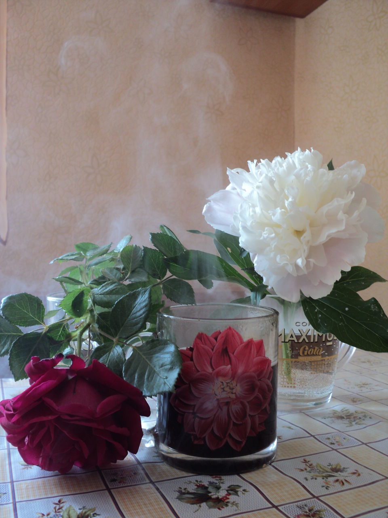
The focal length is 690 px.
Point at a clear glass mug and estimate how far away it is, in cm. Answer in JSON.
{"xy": [220, 389], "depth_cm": 43.7}
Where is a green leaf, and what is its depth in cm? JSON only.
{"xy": [204, 268], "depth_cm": 51.8}
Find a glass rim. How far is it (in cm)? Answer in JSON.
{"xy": [216, 304], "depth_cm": 48.0}
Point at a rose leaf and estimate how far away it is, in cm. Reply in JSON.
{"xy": [153, 366], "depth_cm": 43.3}
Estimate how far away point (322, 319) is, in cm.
49.8
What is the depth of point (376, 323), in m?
0.486
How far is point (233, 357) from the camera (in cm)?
43.9
